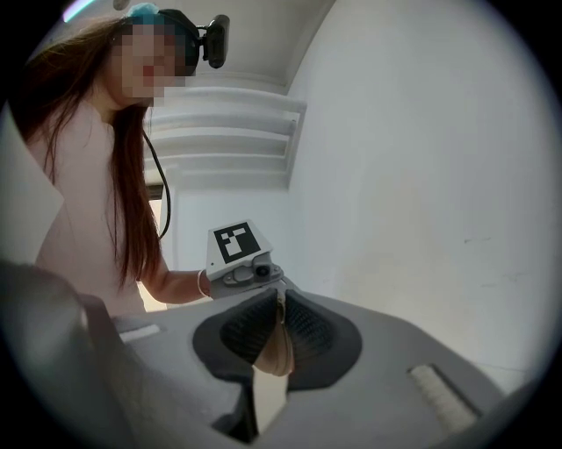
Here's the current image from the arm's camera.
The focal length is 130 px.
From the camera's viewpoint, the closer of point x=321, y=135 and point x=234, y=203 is point x=321, y=135.
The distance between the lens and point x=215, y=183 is 100.7 centimetres.
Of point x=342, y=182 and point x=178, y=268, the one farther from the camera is point x=178, y=268.
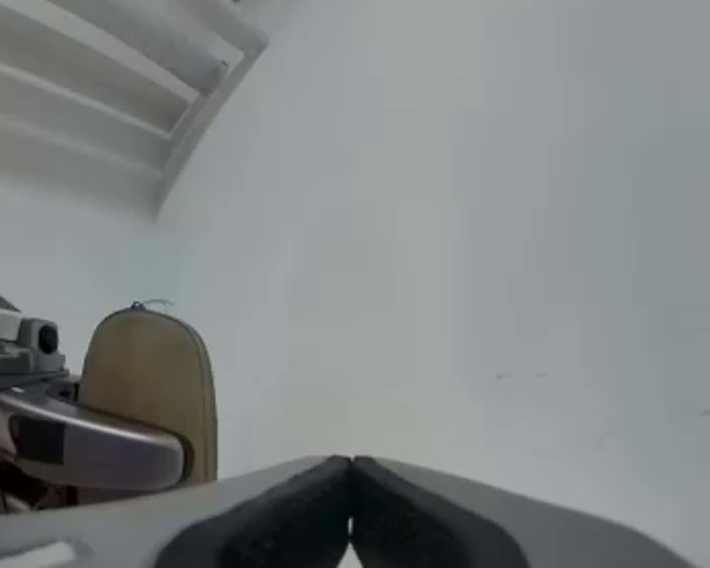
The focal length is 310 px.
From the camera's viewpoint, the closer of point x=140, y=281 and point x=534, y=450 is point x=534, y=450.
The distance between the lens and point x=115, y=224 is 86.1 centimetres.
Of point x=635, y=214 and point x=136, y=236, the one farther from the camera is point x=136, y=236.
